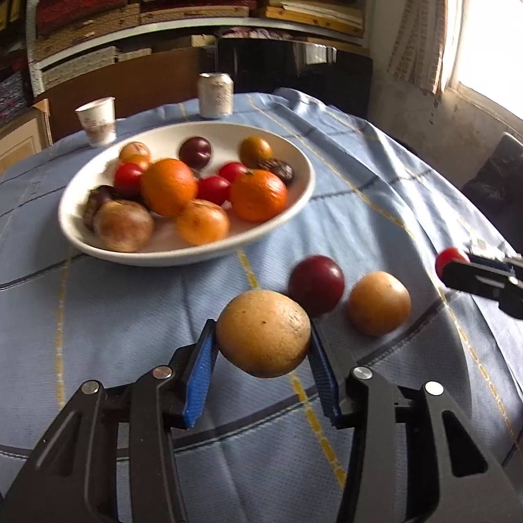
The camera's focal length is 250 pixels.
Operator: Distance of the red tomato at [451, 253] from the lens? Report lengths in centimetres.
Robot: Around 12.6 centimetres
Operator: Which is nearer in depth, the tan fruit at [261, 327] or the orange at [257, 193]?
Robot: The tan fruit
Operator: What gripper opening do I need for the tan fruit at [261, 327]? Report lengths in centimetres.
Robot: Around 4.1 centimetres
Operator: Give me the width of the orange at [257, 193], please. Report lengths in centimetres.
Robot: Around 4.4 centimetres
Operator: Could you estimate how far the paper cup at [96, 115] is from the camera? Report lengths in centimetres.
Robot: Around 29.7 centimetres
